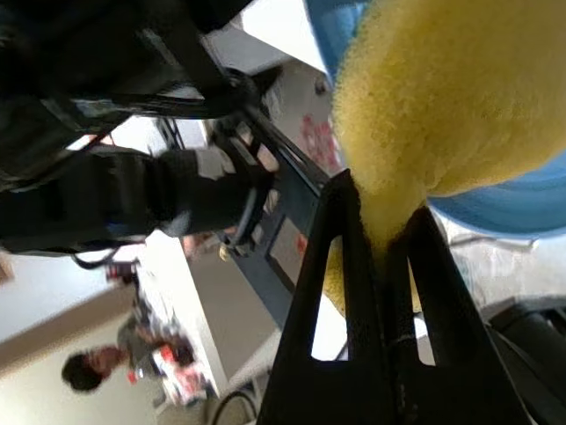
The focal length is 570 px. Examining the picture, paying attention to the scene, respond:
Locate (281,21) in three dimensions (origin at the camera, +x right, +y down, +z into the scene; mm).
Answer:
(0, -127, 377)

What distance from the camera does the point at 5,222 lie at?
403mm

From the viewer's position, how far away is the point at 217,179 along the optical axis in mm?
524

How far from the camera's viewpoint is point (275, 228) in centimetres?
55.3

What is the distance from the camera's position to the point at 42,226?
16.64 inches

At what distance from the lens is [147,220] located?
485 millimetres

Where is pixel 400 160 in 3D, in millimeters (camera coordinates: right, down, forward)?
(21, -9, 101)

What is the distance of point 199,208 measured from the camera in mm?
518

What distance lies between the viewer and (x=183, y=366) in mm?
1741

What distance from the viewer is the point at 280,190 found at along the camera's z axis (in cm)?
53.5

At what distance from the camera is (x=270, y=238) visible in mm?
565

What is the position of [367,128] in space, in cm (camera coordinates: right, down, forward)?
(1.6, -1.5, 10.3)

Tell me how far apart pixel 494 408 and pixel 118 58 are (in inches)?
8.37
